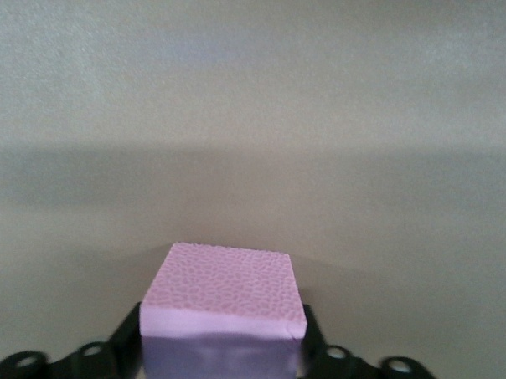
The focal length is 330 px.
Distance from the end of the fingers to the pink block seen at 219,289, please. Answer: About 44 millimeters.
